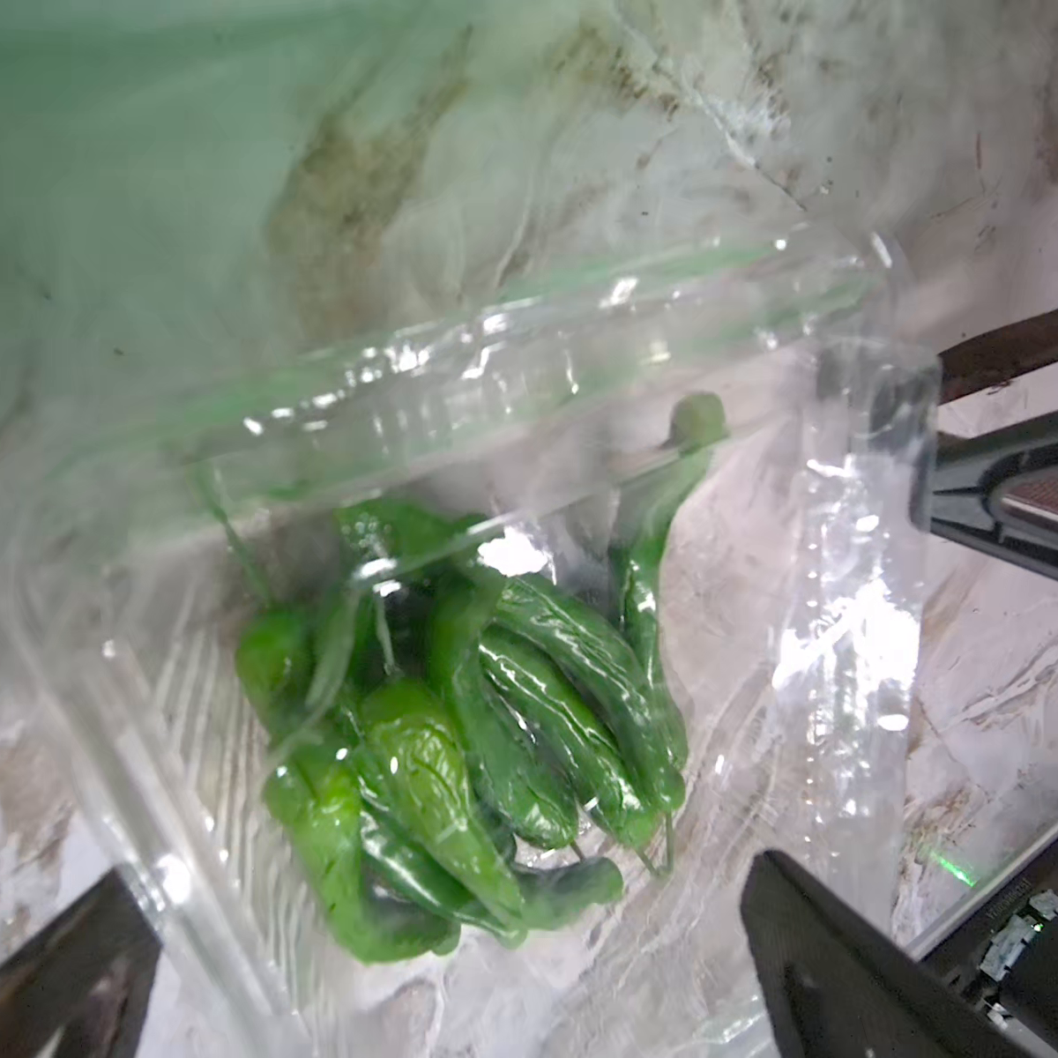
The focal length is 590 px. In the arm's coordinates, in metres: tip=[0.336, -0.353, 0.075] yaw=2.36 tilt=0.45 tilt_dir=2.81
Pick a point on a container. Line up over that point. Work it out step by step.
Container: pixel (122, 670)
Spot straight below the gripper: (408, 787)
Offset right in the picture ≈ -0.050 m
Offset up in the picture ≈ 0.018 m
Picture right, in the arm's axes = (cos(yaw), sin(yaw)) = (cos(2.36), sin(2.36)) = (-0.710, 0.704)
Picture up, in the arm's axes = (-sin(yaw), cos(yaw)) = (-0.704, -0.710)
Move = offset right × picture right + offset up × picture up = -0.050 × (-0.710, 0.704) + 0.018 × (-0.704, -0.710) = (0.023, -0.048) m
Goal = tip + move = (0.336, -0.353) + (0.023, -0.048) = (0.359, -0.401) m
Length of the move = √(0.023² + (-0.048)²) = 0.053 m
Lined up before moving (within 0.02 m)? 0.053 ≥ 0.02, so no
